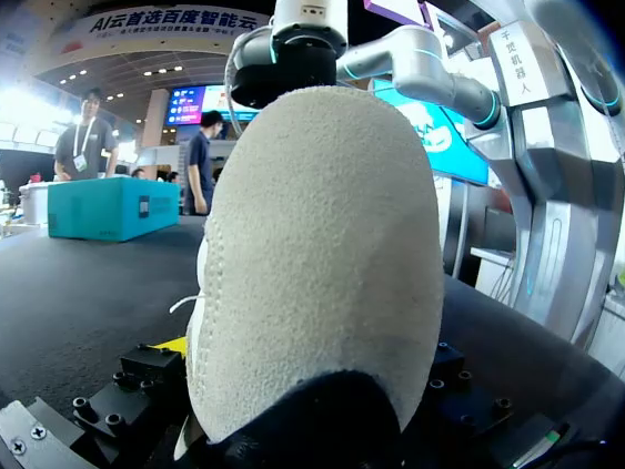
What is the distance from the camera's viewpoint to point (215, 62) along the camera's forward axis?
4.800 m

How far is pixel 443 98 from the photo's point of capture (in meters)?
0.402

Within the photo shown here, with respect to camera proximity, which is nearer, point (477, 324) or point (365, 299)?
point (365, 299)

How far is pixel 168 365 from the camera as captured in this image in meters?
0.054

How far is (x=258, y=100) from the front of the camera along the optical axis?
0.231m

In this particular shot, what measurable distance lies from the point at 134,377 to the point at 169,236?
0.520 metres

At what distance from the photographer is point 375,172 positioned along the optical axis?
50 millimetres

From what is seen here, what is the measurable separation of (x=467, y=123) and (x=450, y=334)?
0.640 meters

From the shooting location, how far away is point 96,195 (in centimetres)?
34.3

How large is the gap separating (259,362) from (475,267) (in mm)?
2207

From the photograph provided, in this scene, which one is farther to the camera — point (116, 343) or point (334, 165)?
point (116, 343)

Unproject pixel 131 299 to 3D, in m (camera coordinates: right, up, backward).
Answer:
(-0.176, -0.063, -0.173)

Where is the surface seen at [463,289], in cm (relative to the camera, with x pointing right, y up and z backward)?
(24.3, -8.4, -31.2)

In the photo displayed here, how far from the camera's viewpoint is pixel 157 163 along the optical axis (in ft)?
15.147

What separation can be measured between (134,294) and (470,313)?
37.9 cm

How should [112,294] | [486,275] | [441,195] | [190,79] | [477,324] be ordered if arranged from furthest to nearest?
1. [190,79]
2. [441,195]
3. [486,275]
4. [477,324]
5. [112,294]

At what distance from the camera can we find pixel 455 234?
182.5cm

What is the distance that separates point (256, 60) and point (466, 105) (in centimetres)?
49.6

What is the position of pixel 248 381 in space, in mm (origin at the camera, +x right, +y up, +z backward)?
(-13, -32, -42)

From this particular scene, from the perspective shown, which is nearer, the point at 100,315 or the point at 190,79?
the point at 100,315

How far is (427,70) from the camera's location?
1.185 feet

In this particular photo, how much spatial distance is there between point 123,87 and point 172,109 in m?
1.806

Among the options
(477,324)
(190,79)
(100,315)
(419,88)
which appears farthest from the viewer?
(190,79)
